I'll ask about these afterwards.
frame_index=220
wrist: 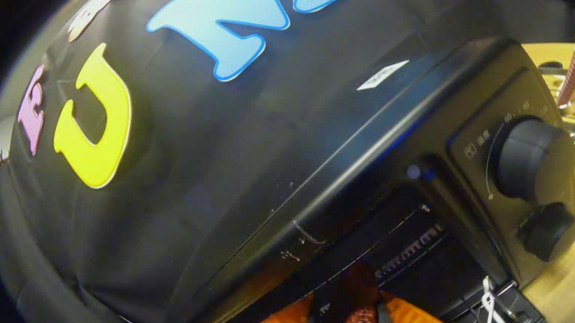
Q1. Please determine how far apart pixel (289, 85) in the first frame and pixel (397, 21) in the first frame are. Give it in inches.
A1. 9.3 inches

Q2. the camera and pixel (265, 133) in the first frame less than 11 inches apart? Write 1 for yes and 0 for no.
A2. 0

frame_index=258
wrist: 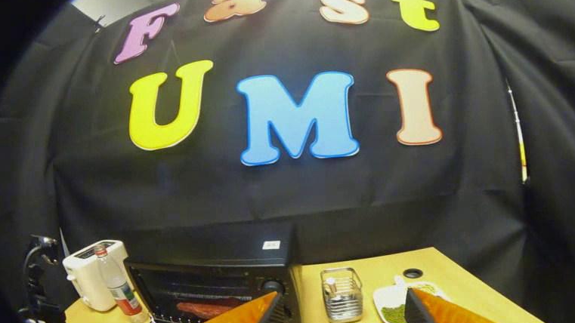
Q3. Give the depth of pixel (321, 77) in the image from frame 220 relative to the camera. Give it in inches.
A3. 15.0 inches

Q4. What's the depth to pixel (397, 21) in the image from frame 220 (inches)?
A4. 12.9 inches

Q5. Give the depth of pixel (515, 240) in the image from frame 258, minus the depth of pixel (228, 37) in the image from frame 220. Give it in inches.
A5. 4.5 inches

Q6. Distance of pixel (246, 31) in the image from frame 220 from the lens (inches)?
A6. 14.4 inches

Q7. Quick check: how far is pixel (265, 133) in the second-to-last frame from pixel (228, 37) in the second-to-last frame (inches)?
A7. 8.5 inches

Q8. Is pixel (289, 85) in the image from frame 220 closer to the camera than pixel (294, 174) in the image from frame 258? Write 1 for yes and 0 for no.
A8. 1

